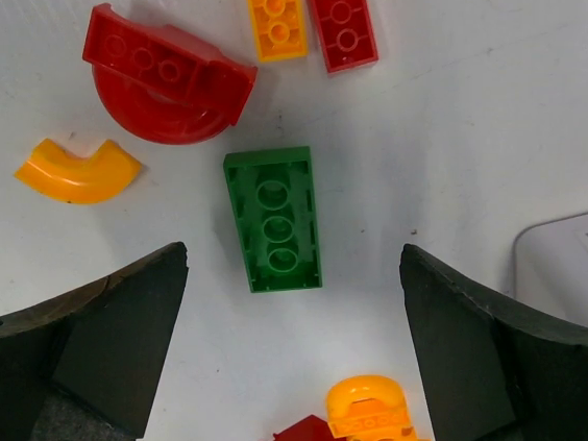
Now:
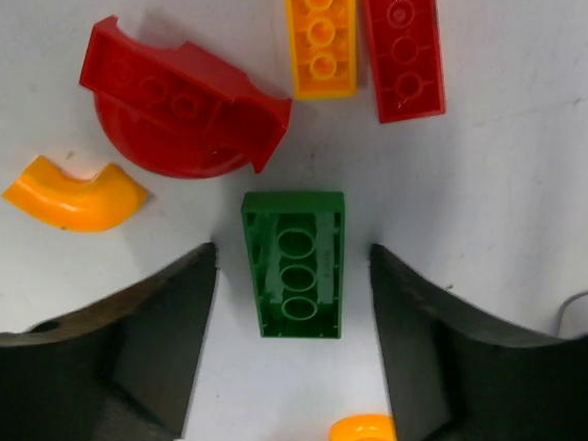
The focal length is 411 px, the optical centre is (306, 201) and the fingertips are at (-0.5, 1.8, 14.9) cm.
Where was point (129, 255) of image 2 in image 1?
[127, 227]
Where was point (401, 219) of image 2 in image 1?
[362, 169]
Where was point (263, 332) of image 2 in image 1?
[252, 287]
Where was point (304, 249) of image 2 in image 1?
[280, 200]
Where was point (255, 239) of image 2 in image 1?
[238, 195]
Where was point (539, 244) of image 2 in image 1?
[483, 183]
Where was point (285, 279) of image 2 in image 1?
[267, 232]
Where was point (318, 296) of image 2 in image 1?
[298, 247]
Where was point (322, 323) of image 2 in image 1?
[304, 272]
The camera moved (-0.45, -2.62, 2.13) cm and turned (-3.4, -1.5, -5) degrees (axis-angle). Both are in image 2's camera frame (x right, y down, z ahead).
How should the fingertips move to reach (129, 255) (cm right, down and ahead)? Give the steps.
In image 1: (127, 227)
Lens distortion: small
With the camera's turn undone = (127, 227) rotated by (3.4, 1.5, 5) degrees = (139, 187)
Shift in y = 187 − 255 = -68 px
Pixels from centre = 187 − 201 = -14 px
Depth = (focal length × move down − pixels from centre × move ahead) / shift = (411 × (-2.62) − (-14) × 2.13) / (-68) = (-1076.82 − (-29.82)) / (-68) = -1047 / (-68) = 15.4 cm
Right of the camera = (x − centre x) × depth / focal length = (129 − 306) × 15.4 / 411 = -6.6 cm
Down from the camera = (y − centre y) × depth / focal length = (255 − 201) × 15.4 / 411 = 2.0 cm
From the fingertips = (right, down, depth) − fingertips = (-6.6, 2.0, 15.4) − (-0.5, 1.8, 14.9) = (-6.1, 0.2, 0.5) cm
Between the fingers? no
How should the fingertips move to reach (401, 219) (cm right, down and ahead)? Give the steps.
In image 1: (362, 169)
Lens distortion: small
With the camera's turn undone = (362, 169) rotated by (3.4, 1.5, 5) degrees = (377, 150)
Shift in y = 150 − 219 = -69 px
Pixels from centre = 150 − 201 = -51 px
Depth = (focal length × move down − pixels from centre × move ahead) / shift = (411 × (-2.62) − (-51) × 2.13) / (-69) = (-1076.82 − (-108.63)) / (-69) = -968.19 / (-69) = 14.0 cm
Right of the camera = (x − centre x) × depth / focal length = (401 − 306) × 14.0 / 411 = 3.2 cm
Down from the camera = (y − centre y) × depth / focal length = (219 − 201) × 14.0 / 411 = 0.6 cm
From the fingertips = (right, down, depth) − fingertips = (3.2, 0.6, 14.0) − (-0.5, 1.8, 14.9) = (3.7, -1.2, -0.9) cm
Between the fingers? maybe
